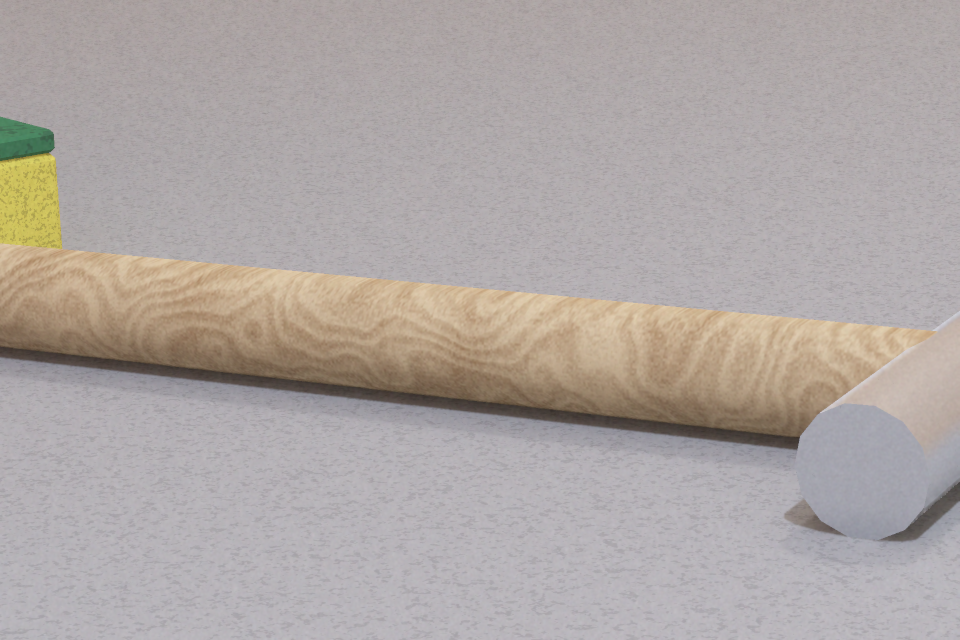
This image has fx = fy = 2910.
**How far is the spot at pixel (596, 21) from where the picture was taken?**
116.4 cm

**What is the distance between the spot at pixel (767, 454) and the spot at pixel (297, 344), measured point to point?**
11.4 cm

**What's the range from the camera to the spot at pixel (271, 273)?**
66.4 cm

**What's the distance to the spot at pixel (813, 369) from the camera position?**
59.4 cm

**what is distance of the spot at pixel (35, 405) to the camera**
65.7 cm

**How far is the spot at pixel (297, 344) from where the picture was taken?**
65.1 cm

